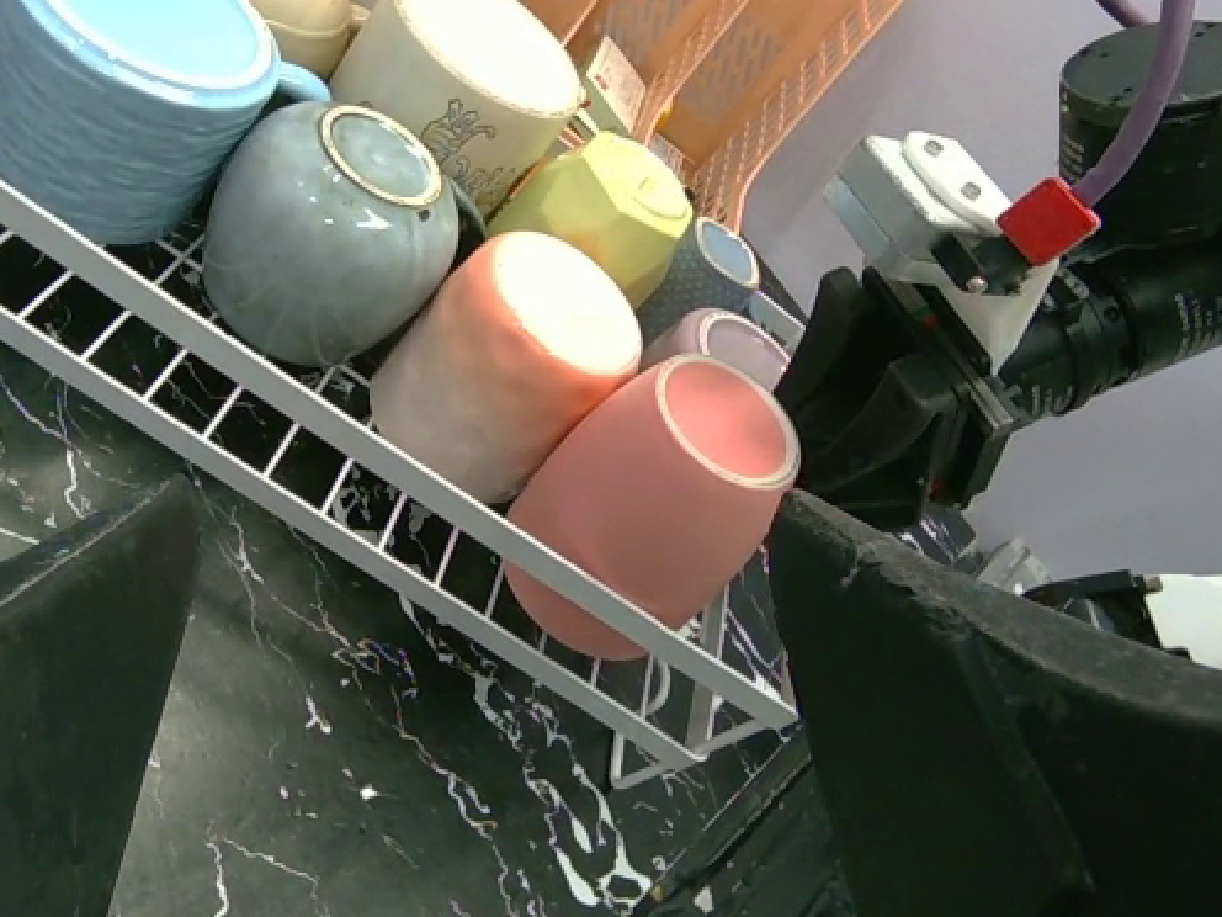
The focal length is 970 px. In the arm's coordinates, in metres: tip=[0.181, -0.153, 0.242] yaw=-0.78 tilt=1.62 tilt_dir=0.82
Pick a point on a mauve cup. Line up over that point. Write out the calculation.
Mauve cup: at (659, 496)
Going straight down, the gripper lands at: (54, 876)
Gap right in the image: about 0.126 m
Gap up in the image: about 0.105 m
Image right, in the arm's axes = (cos(yaw), sin(yaw)) = (cos(-0.78), sin(-0.78)) = (0.711, -0.703)
Image up, in the arm's axes = (-sin(yaw), cos(yaw)) = (0.703, 0.711)
Move = gap right * image right + gap up * image up = 0.126 * (0.711, -0.703) + 0.105 * (0.703, 0.711) = (0.163, -0.014) m
New position = tip + move = (0.181, -0.153) + (0.163, -0.014) = (0.344, -0.167) m
Distance to move = sqrt(0.163^2 + (-0.014)^2) = 0.164 m
Already lined up (within 0.02 m)? 0.164 >= 0.02, so no
